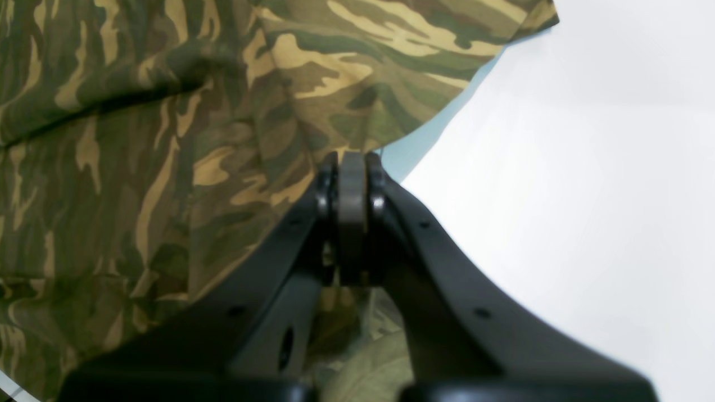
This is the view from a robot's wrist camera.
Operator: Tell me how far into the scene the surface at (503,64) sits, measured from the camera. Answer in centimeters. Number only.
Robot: 19.8
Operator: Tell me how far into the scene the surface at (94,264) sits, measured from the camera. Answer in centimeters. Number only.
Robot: 20.6
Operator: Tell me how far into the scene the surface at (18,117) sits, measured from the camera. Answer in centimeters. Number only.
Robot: 21.2
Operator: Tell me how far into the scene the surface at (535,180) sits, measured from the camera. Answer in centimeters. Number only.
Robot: 19.9
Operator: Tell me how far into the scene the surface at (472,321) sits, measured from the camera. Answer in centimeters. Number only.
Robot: 5.4
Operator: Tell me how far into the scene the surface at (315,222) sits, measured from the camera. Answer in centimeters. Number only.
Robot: 8.5
